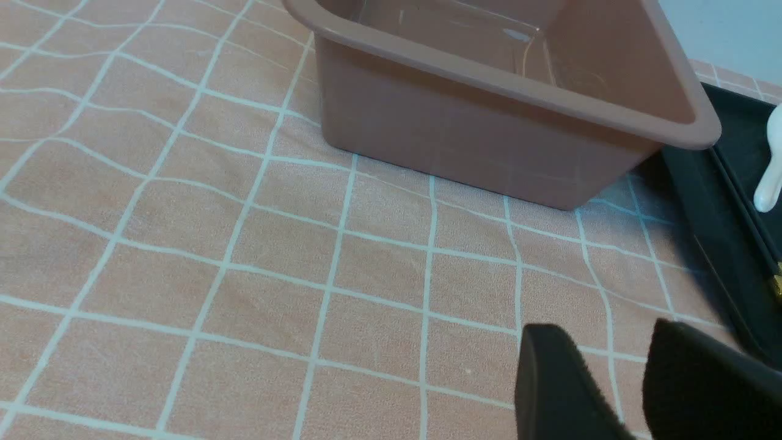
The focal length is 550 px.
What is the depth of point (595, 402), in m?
0.09
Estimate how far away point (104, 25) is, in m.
0.34
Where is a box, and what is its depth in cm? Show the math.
Pixel: (489, 123)
Edges: (321, 105), (711, 105)
Apparent size = 711 - 321 = 390 px
Actual size ≈ 21.4 cm
Depth = focal length × actual size / apparent size = 550 × 21.4 / 390 = 30.2 cm
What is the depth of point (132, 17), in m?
0.36
